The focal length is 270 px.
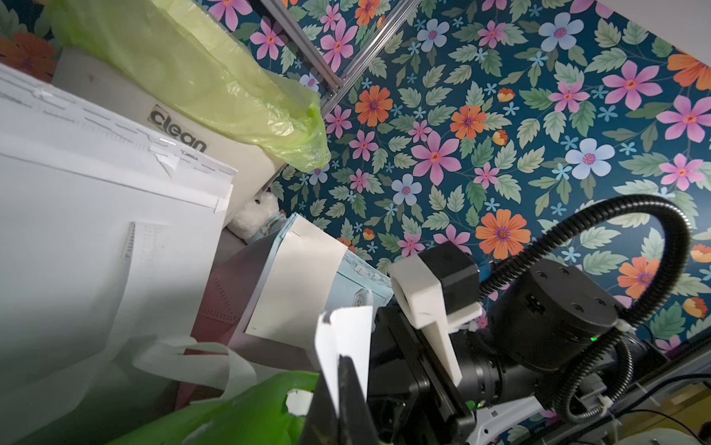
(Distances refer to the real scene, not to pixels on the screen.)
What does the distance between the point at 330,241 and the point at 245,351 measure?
0.15m

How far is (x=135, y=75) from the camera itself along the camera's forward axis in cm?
20.8

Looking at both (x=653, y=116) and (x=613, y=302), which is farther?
(x=653, y=116)

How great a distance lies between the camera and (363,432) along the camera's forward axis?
0.204ft

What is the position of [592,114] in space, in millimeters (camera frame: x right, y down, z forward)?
(562, -242, 662)

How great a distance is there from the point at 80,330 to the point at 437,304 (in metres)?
0.23

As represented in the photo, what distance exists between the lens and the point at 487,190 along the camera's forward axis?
0.73 metres

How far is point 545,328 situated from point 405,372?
0.10m

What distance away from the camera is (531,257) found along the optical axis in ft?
0.60

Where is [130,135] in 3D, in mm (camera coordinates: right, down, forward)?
(-150, -54, 168)

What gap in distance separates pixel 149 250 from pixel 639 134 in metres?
0.93

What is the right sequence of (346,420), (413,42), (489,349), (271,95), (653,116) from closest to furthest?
(346,420) < (489,349) < (271,95) < (653,116) < (413,42)

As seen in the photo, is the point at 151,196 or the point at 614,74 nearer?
the point at 151,196

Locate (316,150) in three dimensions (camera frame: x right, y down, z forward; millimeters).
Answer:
(-53, -88, 343)

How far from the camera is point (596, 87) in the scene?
660 millimetres

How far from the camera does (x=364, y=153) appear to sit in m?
0.85

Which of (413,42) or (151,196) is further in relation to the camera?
(413,42)

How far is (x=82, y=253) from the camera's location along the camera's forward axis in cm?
15.8

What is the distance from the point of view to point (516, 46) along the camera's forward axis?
715 millimetres

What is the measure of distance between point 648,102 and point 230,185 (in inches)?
35.12

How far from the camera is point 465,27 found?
29.73 inches

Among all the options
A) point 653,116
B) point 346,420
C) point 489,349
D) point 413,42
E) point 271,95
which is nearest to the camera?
point 346,420

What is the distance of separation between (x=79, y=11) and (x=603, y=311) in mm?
436
